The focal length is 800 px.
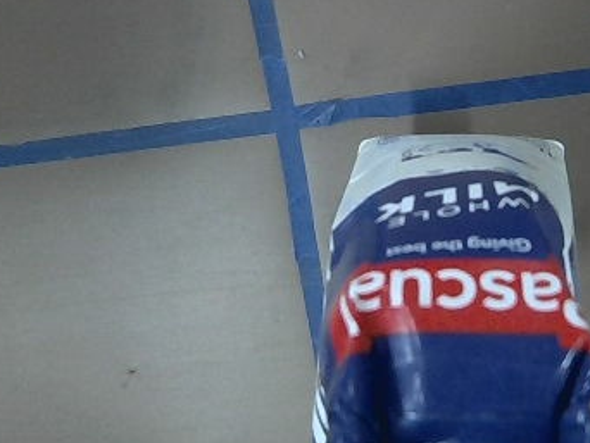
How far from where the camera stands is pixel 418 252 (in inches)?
6.22

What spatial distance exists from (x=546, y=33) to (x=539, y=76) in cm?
1.7

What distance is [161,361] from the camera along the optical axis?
383 millimetres

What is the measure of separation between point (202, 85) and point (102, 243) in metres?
0.087

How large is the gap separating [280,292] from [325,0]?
0.128 meters

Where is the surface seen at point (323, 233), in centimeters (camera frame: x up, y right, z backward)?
(-0.5, 1.2, -34.7)

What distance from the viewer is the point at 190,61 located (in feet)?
1.098

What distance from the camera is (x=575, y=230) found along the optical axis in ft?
1.064

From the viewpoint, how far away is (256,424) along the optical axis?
38.4 centimetres

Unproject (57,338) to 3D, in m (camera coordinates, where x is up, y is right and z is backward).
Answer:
(-0.054, -0.108, -0.390)

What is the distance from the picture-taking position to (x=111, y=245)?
0.369 metres

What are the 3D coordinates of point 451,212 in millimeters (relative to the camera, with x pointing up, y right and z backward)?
(2, 33, -167)

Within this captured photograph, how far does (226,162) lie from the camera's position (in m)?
0.346

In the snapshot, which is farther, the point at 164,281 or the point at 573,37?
the point at 164,281

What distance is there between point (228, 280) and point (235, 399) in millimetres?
59

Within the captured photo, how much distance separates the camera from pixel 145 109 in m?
0.345

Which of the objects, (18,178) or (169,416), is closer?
(18,178)

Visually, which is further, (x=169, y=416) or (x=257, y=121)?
(x=169, y=416)

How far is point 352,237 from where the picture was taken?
0.179 metres

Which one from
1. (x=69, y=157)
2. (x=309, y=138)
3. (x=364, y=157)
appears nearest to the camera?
(x=364, y=157)

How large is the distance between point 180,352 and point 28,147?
0.370ft

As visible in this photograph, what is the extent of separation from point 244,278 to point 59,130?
10.1 cm

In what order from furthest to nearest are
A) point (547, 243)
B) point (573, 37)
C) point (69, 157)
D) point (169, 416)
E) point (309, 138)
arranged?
point (169, 416)
point (69, 157)
point (309, 138)
point (573, 37)
point (547, 243)
